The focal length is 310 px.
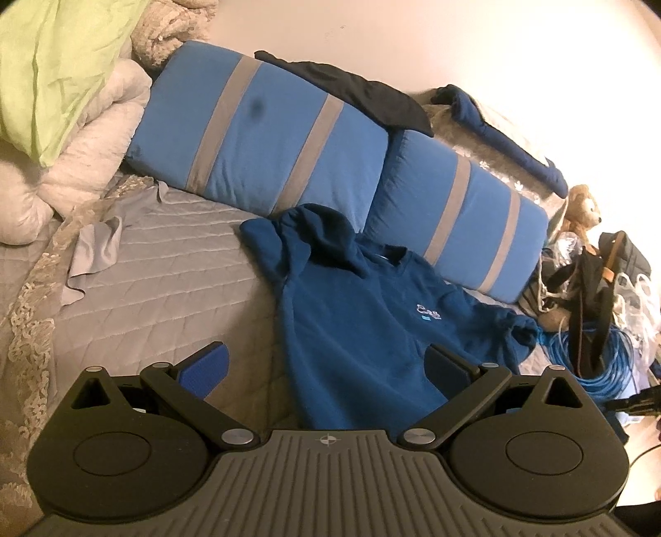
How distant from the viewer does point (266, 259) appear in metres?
0.507

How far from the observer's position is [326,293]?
0.512m

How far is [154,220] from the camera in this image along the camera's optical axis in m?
0.488

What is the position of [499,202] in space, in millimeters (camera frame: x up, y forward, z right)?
(203, 743, 478)

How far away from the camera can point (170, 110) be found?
49.3 centimetres

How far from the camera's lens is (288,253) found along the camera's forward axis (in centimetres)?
53.4

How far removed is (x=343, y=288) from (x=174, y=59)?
61.3 cm

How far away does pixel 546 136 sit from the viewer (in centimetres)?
91.0

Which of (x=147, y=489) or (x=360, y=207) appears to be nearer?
(x=147, y=489)

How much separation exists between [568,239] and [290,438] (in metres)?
1.155

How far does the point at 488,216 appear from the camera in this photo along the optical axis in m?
0.743

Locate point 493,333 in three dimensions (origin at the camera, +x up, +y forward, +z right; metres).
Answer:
(-0.123, 0.567, 0.346)

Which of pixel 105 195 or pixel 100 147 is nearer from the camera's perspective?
pixel 100 147

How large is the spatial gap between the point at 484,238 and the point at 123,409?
857 millimetres

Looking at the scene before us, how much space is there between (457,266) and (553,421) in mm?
781

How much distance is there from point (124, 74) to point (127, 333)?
433mm

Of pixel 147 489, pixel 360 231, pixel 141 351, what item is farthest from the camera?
pixel 360 231

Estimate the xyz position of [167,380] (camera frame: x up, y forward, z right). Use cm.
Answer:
(-3.3, 8.2, -5.1)

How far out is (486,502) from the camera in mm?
38

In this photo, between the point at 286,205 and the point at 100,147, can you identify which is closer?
the point at 100,147

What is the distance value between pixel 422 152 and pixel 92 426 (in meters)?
0.771

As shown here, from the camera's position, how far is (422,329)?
1.801 feet

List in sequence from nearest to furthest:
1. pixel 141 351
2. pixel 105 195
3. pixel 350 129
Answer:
pixel 141 351 → pixel 105 195 → pixel 350 129
